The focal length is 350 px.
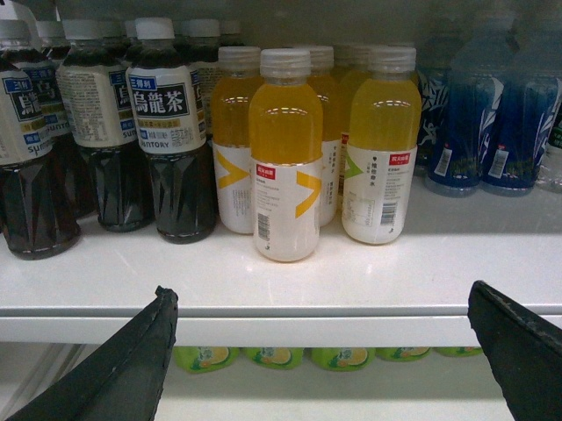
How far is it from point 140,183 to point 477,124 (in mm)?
411

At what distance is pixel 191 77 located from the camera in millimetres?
316

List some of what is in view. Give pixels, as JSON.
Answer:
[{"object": "white shelf", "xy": [289, 303]}]

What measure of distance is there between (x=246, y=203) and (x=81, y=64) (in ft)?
0.64

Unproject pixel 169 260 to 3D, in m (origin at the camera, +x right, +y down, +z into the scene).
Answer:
(-0.116, 0.043, 0.346)

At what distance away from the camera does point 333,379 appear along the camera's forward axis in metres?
0.53

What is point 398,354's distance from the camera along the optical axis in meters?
0.53

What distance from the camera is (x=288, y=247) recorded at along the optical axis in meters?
0.34

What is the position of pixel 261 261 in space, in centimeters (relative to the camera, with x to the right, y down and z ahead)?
(-2.5, 4.4, 34.5)

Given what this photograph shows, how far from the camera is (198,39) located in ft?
1.20

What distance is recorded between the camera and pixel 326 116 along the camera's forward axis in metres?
0.33

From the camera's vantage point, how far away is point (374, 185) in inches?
13.31

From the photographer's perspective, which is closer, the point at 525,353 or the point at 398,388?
the point at 525,353

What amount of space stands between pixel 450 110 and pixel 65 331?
492 millimetres

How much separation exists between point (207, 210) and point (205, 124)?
0.287 ft

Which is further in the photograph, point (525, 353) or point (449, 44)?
point (449, 44)

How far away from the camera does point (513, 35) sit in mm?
424

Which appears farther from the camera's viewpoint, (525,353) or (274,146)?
(274,146)
